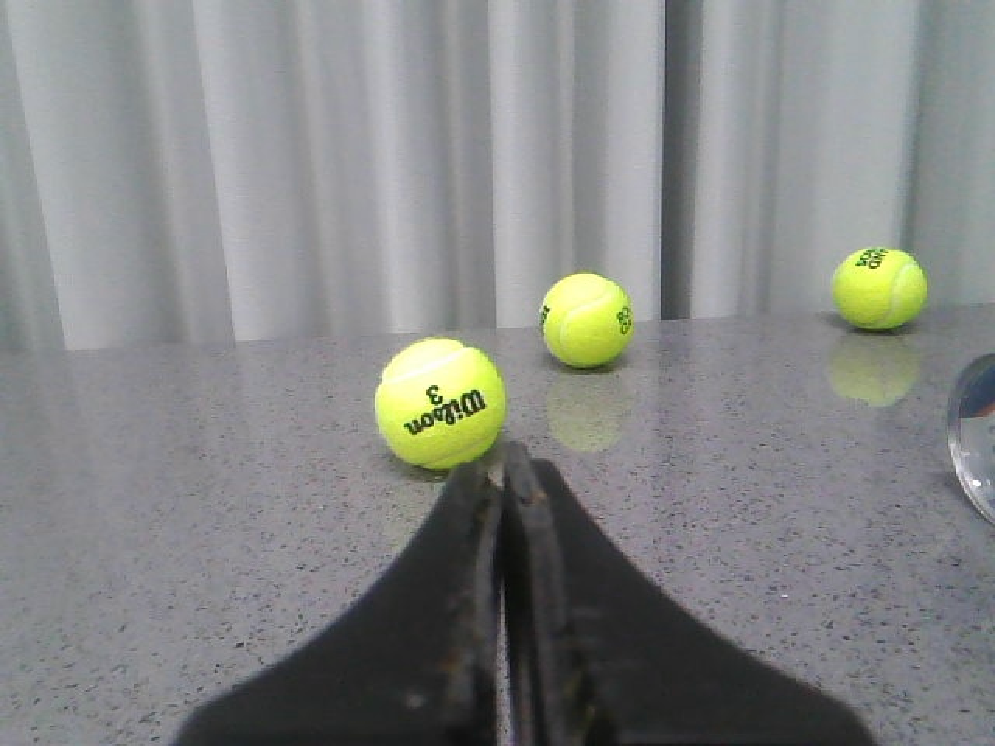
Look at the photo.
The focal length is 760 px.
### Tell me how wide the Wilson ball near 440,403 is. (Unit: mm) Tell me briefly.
Probably around 66 mm.

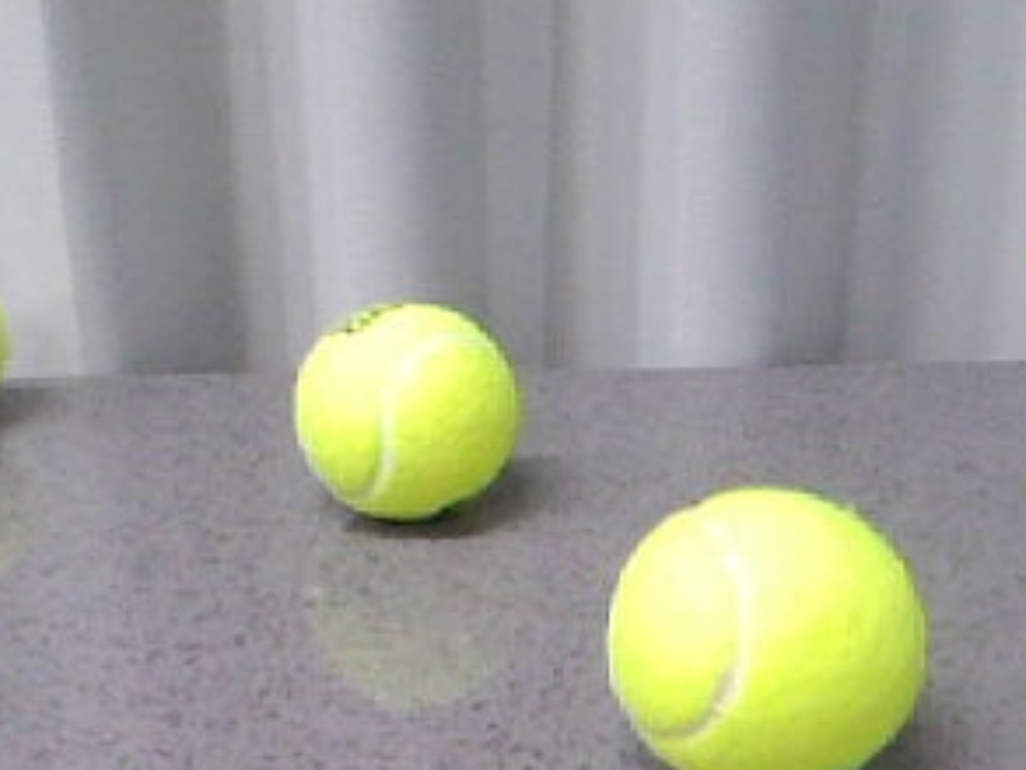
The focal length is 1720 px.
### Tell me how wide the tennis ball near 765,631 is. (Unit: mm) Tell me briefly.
Probably around 65 mm.

